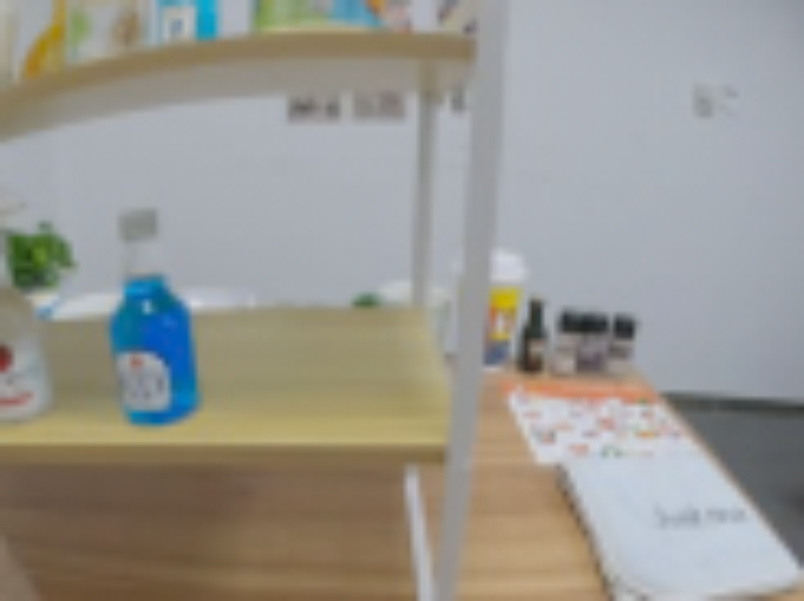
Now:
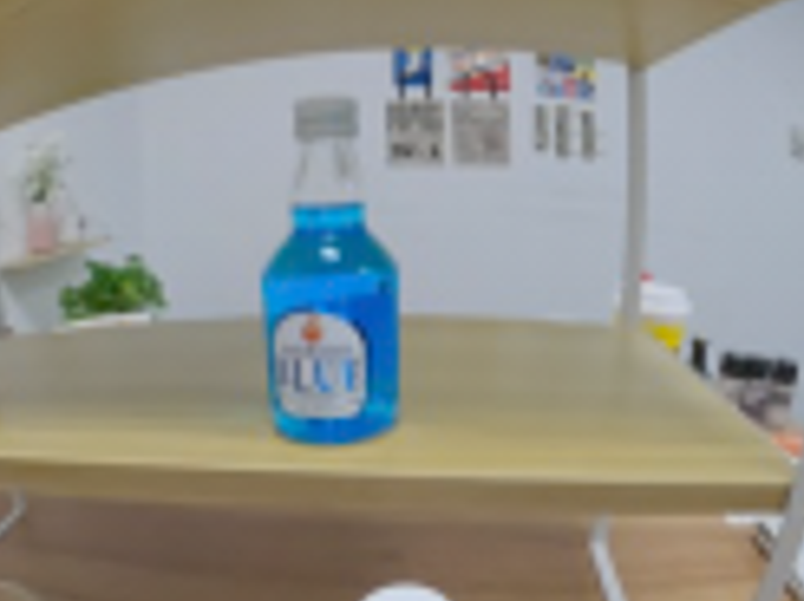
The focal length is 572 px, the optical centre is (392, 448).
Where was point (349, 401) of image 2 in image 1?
[161, 400]
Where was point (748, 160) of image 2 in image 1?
[648, 116]
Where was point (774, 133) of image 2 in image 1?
[678, 91]
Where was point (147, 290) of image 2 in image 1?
[56, 255]
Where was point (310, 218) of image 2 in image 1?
[135, 288]
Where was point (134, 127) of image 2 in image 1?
hidden
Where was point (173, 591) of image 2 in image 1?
[81, 528]
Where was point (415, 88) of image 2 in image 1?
hidden
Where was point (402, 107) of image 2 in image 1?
hidden
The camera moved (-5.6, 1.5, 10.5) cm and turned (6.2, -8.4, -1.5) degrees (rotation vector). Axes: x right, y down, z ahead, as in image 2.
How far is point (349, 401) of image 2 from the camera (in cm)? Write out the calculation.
In image 1: (161, 400)
Lens distortion: too large to triangulate
Estimated depth ~ 15.7 cm
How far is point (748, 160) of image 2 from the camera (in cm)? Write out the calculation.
In image 1: (648, 116)
Lens distortion: too large to triangulate
Estimated depth ~ 156.8 cm
